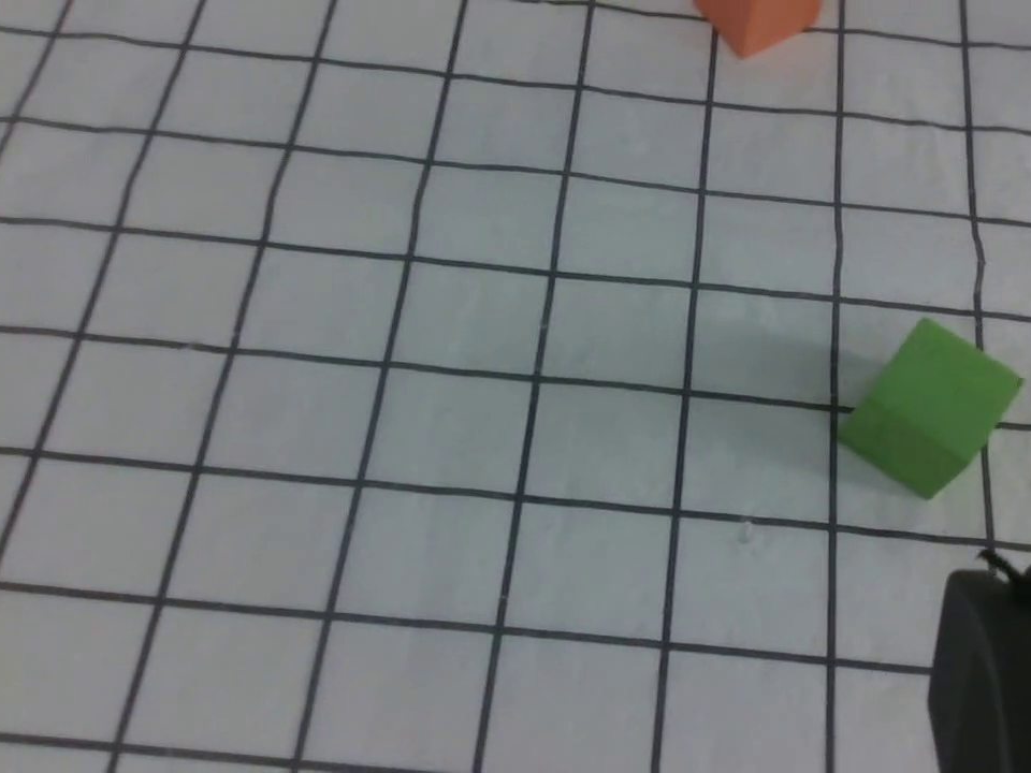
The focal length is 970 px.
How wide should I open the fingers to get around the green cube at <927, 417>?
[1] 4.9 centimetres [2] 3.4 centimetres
2
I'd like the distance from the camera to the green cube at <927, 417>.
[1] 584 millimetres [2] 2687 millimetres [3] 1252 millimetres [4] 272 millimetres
4
